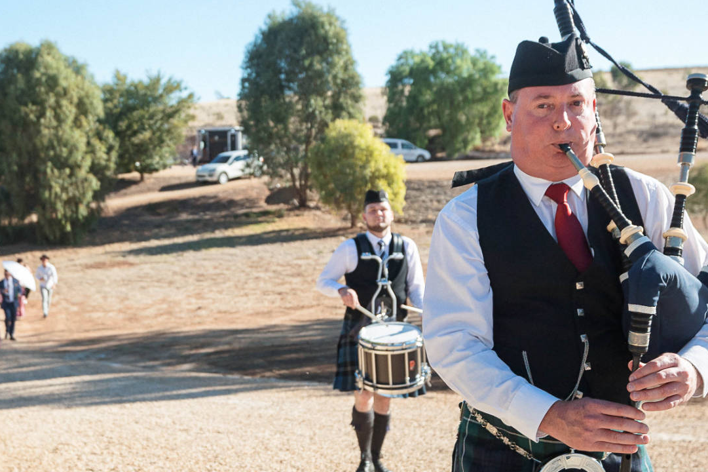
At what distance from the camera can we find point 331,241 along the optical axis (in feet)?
79.3

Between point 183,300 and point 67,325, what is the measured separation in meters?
2.78

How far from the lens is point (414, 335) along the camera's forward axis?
505cm

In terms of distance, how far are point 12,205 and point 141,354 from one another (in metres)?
16.4

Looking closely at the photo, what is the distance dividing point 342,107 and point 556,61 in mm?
27303

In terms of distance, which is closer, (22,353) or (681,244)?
(681,244)

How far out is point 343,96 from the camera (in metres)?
29.1

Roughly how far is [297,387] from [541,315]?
747 centimetres

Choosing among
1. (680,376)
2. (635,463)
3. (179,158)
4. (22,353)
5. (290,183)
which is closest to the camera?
(680,376)

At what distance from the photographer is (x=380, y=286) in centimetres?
557

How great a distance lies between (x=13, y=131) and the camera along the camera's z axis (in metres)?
25.8

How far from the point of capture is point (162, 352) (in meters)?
12.5

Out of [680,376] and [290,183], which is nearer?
[680,376]

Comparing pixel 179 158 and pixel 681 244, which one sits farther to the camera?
pixel 179 158

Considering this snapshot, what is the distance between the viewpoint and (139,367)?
11.3 m

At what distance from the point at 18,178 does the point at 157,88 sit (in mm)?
11759

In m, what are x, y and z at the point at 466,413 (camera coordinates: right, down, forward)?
(0.35, 0.56, 2.43)

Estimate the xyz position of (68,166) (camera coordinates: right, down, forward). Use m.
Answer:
(-10.21, -2.49, 26.34)

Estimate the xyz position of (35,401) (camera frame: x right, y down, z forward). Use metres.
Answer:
(-3.66, 1.90, 8.48)

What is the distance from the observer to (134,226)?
2916 cm

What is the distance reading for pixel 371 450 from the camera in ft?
18.2

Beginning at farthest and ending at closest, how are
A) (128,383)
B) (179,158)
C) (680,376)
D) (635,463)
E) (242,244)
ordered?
(179,158), (242,244), (128,383), (635,463), (680,376)

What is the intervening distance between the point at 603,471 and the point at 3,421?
6912 mm
